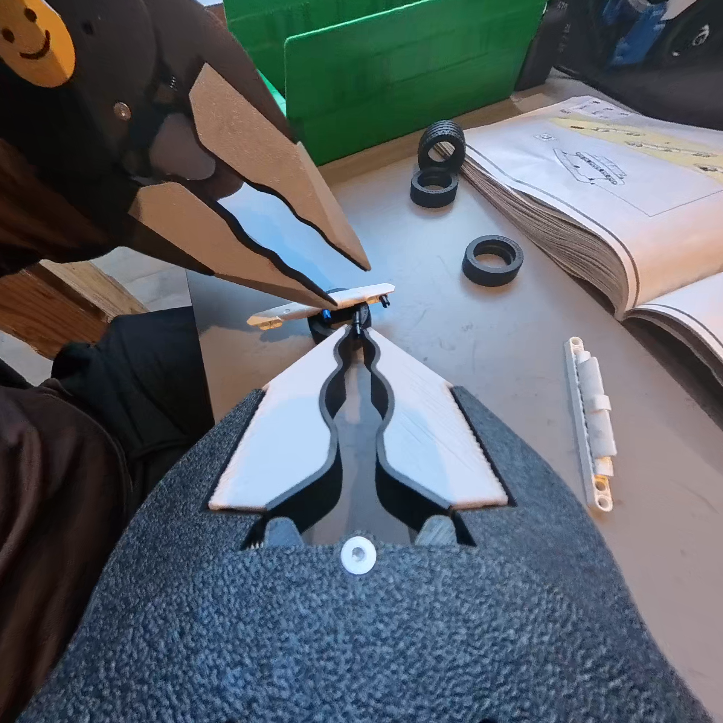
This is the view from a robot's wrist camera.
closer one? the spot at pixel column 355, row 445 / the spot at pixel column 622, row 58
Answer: spot at pixel column 355, row 445
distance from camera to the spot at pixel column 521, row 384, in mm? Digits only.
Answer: 193
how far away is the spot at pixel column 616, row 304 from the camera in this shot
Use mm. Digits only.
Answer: 205
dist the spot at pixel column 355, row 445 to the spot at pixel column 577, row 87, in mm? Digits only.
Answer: 502
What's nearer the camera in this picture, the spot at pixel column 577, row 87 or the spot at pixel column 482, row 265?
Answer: spot at pixel column 482, row 265
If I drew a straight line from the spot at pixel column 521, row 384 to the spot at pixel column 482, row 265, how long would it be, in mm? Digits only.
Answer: 92
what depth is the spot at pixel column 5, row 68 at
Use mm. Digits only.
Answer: 107
